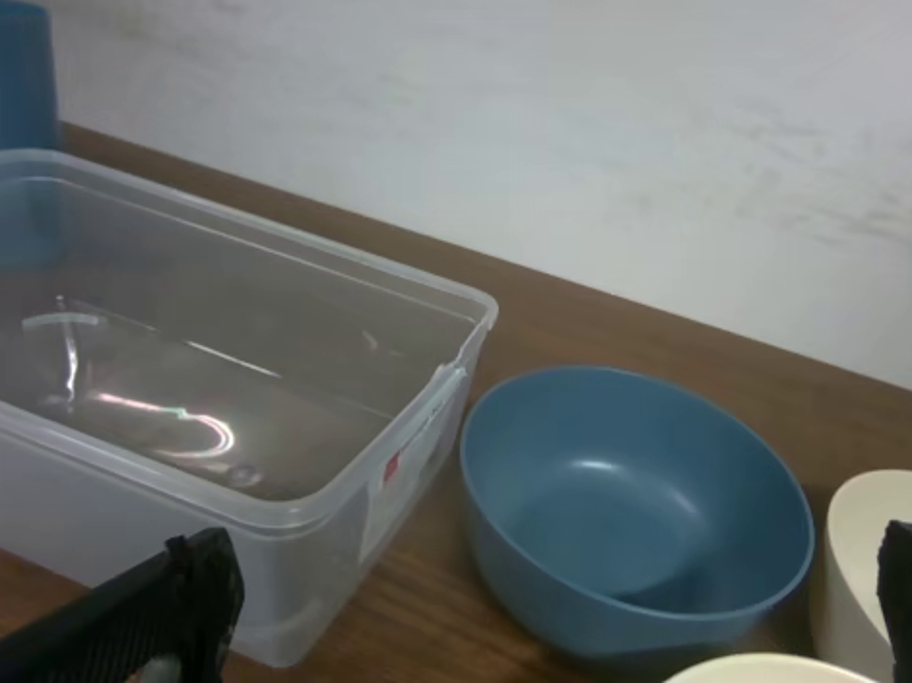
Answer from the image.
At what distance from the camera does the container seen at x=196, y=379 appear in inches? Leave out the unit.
15.1
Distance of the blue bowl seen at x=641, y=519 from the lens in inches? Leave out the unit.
14.0
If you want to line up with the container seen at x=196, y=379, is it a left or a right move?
left
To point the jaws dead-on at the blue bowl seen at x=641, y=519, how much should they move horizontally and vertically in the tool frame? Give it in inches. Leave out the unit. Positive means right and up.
+2.1, -6.8
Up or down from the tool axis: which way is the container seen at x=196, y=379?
down
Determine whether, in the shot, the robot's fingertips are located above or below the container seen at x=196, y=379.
below
